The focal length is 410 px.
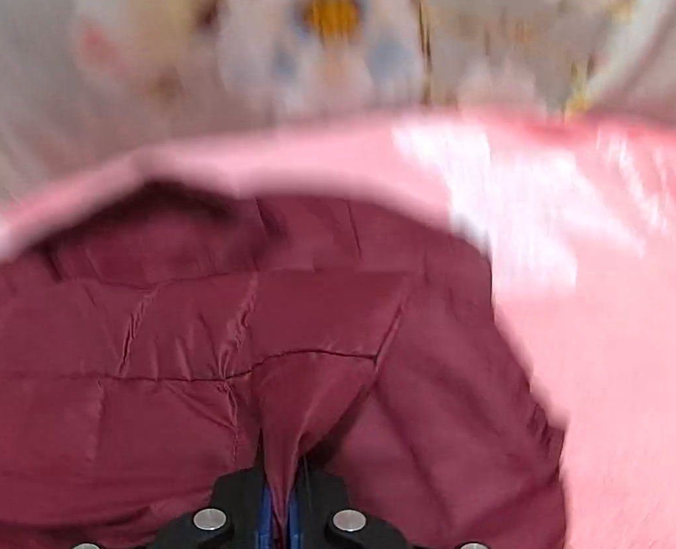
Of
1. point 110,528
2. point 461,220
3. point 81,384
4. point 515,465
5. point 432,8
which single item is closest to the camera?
point 110,528

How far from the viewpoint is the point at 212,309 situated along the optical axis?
0.641ft

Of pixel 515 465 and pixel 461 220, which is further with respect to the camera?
pixel 461 220

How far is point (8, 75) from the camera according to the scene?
0.299m

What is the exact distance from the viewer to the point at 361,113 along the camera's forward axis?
459 millimetres

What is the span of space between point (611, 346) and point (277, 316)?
0.662 feet

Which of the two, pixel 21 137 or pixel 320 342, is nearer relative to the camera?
pixel 320 342

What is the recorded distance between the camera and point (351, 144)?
437 mm

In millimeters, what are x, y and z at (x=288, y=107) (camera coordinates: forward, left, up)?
(439, 51, 195)

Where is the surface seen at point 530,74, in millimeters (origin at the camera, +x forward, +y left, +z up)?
(415, -241, 251)

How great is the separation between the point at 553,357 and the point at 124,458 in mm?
229

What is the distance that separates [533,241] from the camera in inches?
11.39

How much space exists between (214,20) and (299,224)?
24.6 cm

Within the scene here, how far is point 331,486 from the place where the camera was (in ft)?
0.284

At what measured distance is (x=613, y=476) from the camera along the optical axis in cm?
14.7

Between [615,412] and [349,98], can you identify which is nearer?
[615,412]

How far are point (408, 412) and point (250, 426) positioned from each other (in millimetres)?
68

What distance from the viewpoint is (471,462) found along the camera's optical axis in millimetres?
148

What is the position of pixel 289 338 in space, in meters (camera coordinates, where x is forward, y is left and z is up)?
(0.177, 0.022, -0.028)

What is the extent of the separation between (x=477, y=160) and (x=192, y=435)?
1.248 feet

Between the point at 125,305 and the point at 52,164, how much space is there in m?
0.354

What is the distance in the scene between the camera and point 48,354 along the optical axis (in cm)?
18.4

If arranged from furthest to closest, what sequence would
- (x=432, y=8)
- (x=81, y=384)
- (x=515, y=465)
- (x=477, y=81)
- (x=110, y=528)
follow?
(x=477, y=81)
(x=432, y=8)
(x=81, y=384)
(x=515, y=465)
(x=110, y=528)
